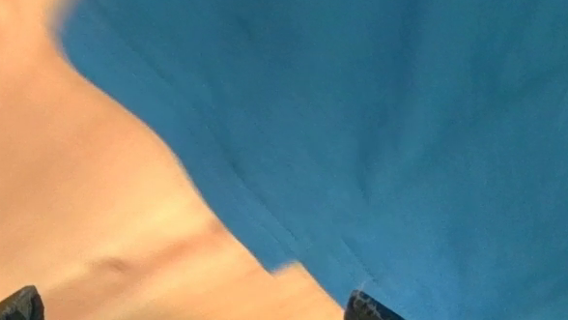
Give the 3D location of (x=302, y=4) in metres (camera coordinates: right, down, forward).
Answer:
(0.005, -0.051, 0.216)

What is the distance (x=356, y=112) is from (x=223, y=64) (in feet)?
0.164

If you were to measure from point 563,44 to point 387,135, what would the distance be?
0.058 m

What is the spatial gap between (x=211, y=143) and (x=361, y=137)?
0.056 metres

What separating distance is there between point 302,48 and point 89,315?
161mm

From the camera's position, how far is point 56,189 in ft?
0.863

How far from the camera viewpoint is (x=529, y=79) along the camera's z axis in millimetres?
210

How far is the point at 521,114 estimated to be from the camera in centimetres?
21.4

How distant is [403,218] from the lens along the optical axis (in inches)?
9.21

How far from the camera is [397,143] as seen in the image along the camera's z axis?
0.740 ft

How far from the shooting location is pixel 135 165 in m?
0.251

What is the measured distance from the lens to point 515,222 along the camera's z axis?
8.90 inches

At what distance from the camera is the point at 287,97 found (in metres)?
0.228

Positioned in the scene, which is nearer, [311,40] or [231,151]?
[311,40]

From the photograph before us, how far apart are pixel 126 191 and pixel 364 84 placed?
106 millimetres

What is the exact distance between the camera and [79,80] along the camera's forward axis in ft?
0.798

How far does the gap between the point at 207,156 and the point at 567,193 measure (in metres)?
0.125

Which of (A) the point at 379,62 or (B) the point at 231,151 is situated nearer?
(A) the point at 379,62

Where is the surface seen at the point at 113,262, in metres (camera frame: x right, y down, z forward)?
(-0.077, 0.046, 0.270)

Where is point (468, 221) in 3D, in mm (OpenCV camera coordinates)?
(63, 22, 229)
